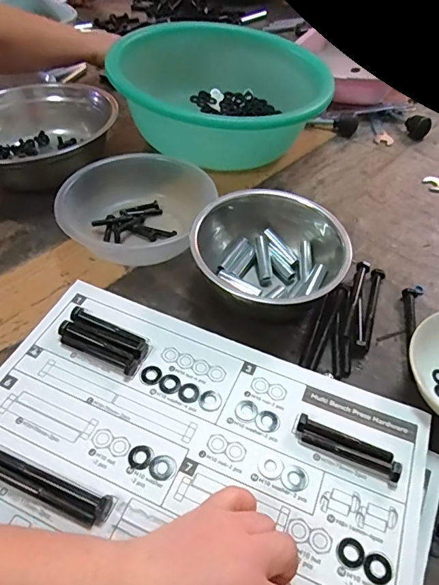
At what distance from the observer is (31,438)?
37.1cm

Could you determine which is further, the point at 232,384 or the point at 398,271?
the point at 398,271

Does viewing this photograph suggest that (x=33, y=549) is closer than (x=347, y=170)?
Yes

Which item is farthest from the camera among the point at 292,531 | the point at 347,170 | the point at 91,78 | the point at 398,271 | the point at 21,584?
the point at 91,78

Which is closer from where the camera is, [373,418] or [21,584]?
[21,584]

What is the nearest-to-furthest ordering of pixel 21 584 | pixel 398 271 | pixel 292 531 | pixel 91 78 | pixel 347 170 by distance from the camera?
pixel 21 584
pixel 292 531
pixel 398 271
pixel 347 170
pixel 91 78

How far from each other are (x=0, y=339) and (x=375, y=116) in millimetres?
752

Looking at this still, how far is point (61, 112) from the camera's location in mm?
729

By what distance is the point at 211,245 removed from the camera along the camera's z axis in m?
0.520

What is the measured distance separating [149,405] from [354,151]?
0.574 metres

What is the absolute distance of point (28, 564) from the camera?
234 millimetres

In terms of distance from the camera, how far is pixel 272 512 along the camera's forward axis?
338mm

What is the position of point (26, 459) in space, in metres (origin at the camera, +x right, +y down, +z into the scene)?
(-0.156, 0.135, 0.357)

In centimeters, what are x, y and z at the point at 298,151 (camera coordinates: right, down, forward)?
(13.5, -24.0, 75.2)

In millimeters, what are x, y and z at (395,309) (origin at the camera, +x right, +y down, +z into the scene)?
(208, 21, 522)

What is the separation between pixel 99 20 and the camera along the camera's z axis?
47.49 inches

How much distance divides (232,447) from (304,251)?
10.26 inches

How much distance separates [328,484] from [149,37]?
70.4 cm

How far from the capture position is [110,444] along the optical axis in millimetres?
370

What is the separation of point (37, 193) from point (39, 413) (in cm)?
36.2

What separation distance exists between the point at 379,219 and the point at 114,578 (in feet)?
1.799

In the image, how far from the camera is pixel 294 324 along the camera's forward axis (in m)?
0.494

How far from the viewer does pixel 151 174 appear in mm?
598
